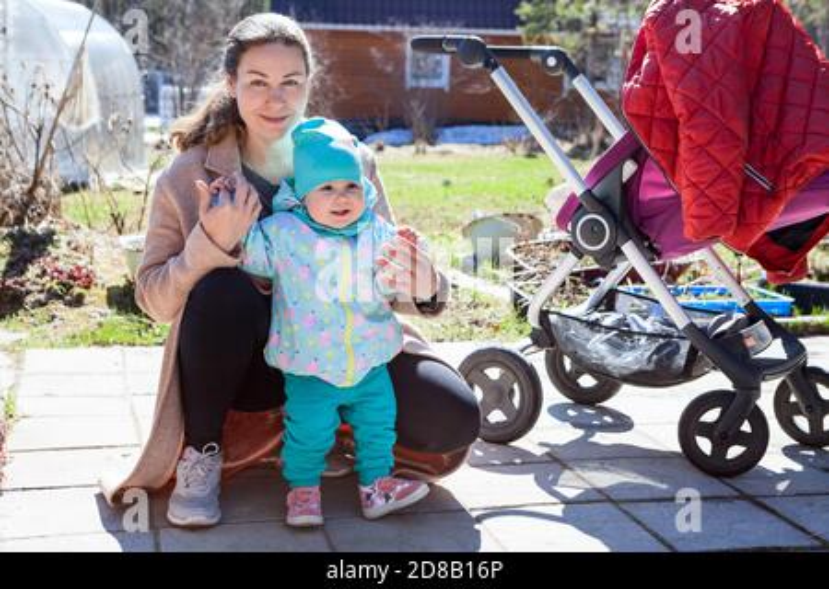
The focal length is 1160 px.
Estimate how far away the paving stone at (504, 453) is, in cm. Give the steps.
Endpoints: (466, 459), (553, 459)
Actual size ~ 26.7 cm
Size in the image = 553 - 466 = 87 px
Distance from the camera = focal length * actual size / size in the image = 1160 * 26.7 / 87 = 356.0 cm
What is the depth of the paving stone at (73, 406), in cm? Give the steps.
Endpoints: (17, 406), (129, 405)
Actual size ~ 37.6 cm
Size in the image = sqrt((129 - 17)**2 + (406 - 405)**2) = 112 px
Distance from the camera = focal length * actual size / size in the image = 1160 * 37.6 / 112 = 389.4 cm
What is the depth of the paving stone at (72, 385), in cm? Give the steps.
Endpoints: (20, 383), (124, 383)
Actual size ~ 37.5 cm
Size in the image = 124 - 20 = 104 px
Distance from the camera = focal length * actual size / size in the image = 1160 * 37.5 / 104 = 418.3 cm
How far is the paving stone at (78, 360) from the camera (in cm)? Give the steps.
Endpoints: (23, 362), (122, 359)
Actual size ~ 38.7 cm
Size in the image = sqrt((122 - 23)**2 + (362 - 359)**2) = 99 px
Distance from the camera = focal length * actual size / size in the image = 1160 * 38.7 / 99 = 453.5 cm
